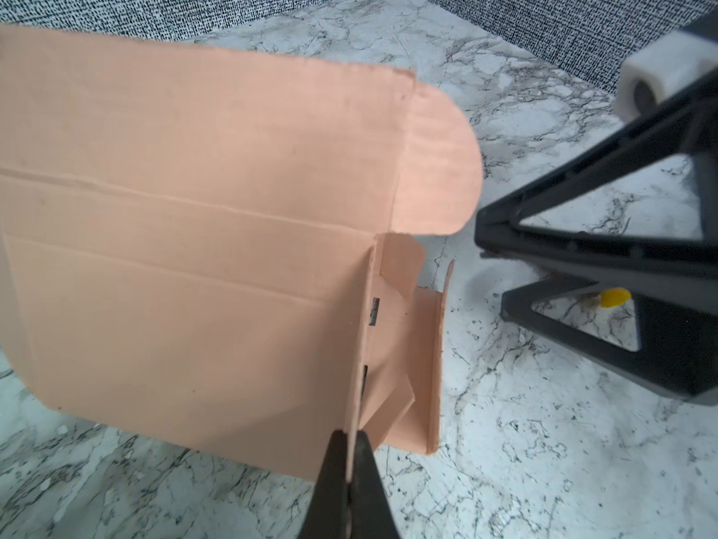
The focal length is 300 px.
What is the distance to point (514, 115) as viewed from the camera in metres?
0.353

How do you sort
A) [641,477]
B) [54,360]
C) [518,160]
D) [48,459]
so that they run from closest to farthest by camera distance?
1. [54,360]
2. [48,459]
3. [641,477]
4. [518,160]

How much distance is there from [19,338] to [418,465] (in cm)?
19.0

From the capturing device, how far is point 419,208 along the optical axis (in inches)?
3.40

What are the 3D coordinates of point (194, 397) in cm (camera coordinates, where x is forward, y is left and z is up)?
(11.6, 6.6, -4.8)

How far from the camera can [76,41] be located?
0.074 m

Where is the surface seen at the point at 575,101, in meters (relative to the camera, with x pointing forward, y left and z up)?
(0.382, -0.261, 0.190)

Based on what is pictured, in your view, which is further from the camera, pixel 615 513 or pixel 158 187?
pixel 615 513

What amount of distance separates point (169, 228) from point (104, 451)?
140mm

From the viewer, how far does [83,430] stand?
153 millimetres

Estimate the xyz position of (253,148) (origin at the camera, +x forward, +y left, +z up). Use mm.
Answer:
(79, 28, 30)

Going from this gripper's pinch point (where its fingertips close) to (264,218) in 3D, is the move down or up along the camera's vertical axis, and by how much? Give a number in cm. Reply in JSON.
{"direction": "up", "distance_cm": 6.5}

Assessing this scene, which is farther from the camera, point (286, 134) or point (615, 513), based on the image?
point (615, 513)

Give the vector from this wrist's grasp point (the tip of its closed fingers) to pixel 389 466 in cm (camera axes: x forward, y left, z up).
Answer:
(6.6, -2.1, -4.6)

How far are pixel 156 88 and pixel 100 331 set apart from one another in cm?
8.5

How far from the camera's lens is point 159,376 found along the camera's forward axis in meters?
0.113

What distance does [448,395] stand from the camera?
18.4 cm

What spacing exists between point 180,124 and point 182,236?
30 mm

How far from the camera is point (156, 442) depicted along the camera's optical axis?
0.506ft

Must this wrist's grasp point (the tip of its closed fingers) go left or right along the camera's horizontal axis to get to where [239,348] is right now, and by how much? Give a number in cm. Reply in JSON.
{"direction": "left", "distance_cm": 3.7}

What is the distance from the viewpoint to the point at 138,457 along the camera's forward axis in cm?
15.0

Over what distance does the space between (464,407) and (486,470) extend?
0.030 m

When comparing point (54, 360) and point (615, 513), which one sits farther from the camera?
point (615, 513)

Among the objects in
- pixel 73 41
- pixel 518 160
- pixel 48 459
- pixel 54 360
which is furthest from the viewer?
pixel 518 160

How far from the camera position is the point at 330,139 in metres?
0.077

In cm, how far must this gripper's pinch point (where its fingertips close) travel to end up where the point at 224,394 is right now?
5.2

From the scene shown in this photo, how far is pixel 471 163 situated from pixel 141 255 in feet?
0.342
